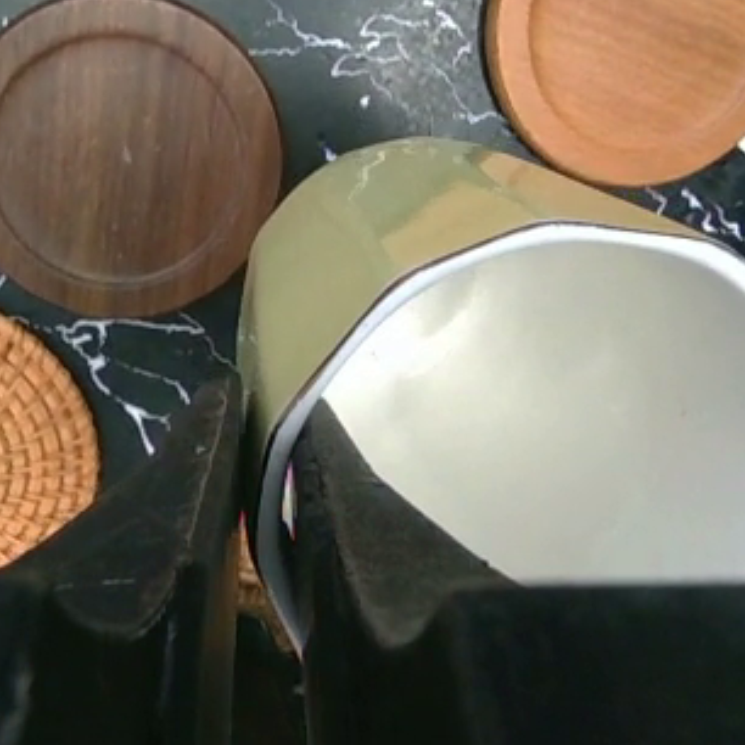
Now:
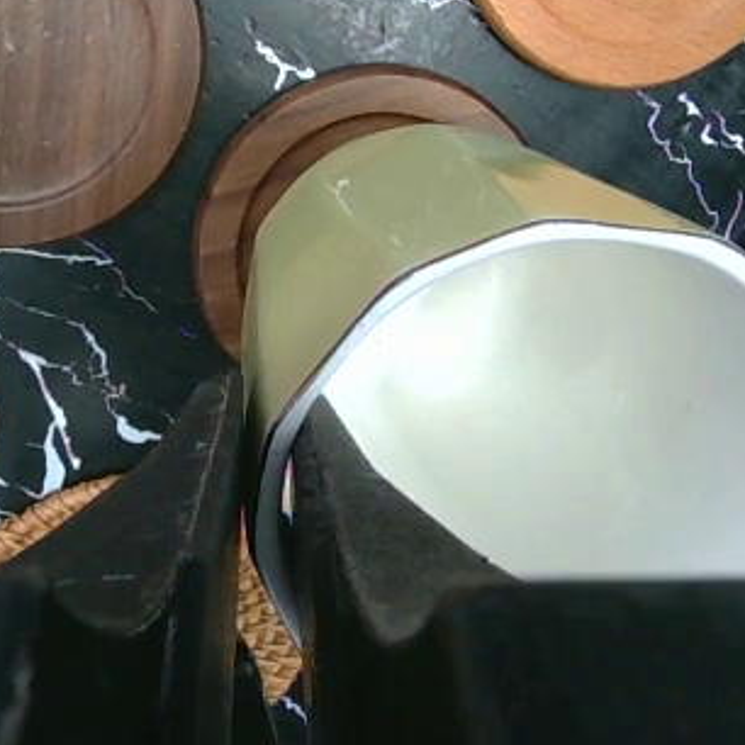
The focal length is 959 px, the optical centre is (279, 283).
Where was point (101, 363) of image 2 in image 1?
hidden
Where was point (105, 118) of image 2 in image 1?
[203, 214]
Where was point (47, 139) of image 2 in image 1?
[155, 232]
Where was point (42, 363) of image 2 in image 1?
[143, 415]
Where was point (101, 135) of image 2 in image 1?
[198, 228]
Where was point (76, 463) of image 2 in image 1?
hidden
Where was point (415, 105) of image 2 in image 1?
hidden
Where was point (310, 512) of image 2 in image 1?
on the gripper
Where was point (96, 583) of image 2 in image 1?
on the gripper
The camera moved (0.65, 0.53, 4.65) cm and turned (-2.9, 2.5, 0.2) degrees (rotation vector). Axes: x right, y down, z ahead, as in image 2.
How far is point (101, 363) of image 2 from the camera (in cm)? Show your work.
Match in image 1: hidden, so can't triangulate
Estimated depth ≈ 24.2 cm
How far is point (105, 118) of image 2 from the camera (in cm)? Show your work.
Match in image 1: (203, 214)
Lens distortion: small
Without the rotation = (203, 214) rotated by (2.9, -2.5, -0.2) degrees = (160, 165)
Disparity in x = 160 - 105 = 55 px
Pixels from centre = 160 - 279 = -119 px
Depth = (focal length · move right - pixels from centre · move ahead) / disparity = (959 · 0.65 - (-119) · 4.65) / 55 = (623.35 - (-553.35)) / 55 = 1176.7 / 55 = 21.4 cm
